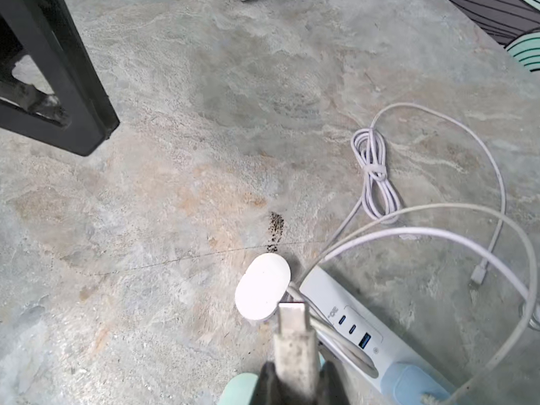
Guess how far the point at (335, 20) is from the lens.
about 49.1 centimeters
Nearer to camera: the point at (136, 113), or the point at (445, 19)?
the point at (136, 113)
Give me the depth of the point at (487, 100).
about 43.5 centimeters
What's the distance to the point at (358, 259) from the camera position?
about 34.8 centimeters
